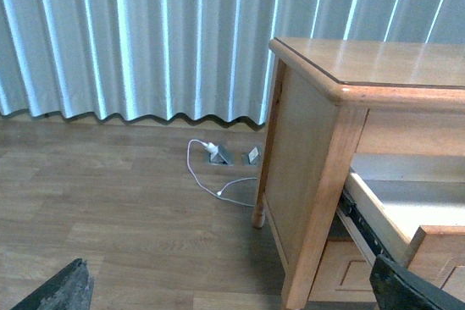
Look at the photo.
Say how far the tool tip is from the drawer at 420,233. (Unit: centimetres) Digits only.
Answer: 30.5
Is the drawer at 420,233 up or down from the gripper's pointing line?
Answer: down
